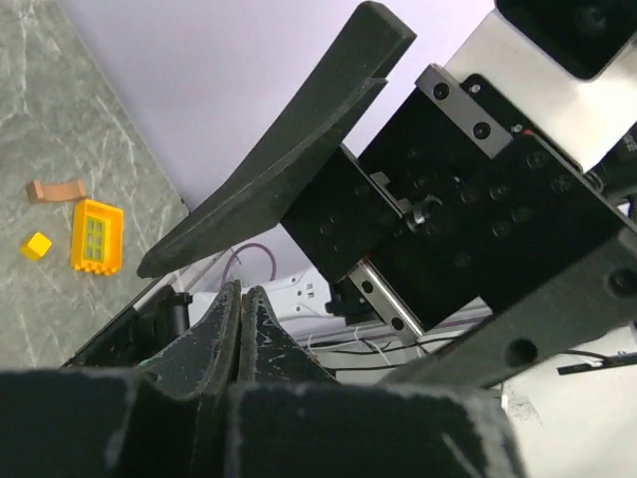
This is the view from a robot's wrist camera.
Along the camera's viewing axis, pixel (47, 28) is 69 centimeters out.
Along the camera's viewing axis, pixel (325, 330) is 92 centimeters out.
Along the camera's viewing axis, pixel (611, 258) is 13 centimeters out.
